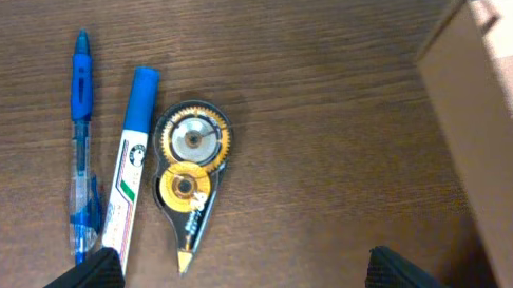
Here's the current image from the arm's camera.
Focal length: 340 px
The blue pen at x=84, y=202, left of the hand or right of it?
Options: left | right
Answer: left
Compute the distance along the gripper's forward axis from the finger tips to the blue pen at x=84, y=202.
Options: 6.4 cm | 9.3 cm | 13.7 cm
Answer: 9.3 cm
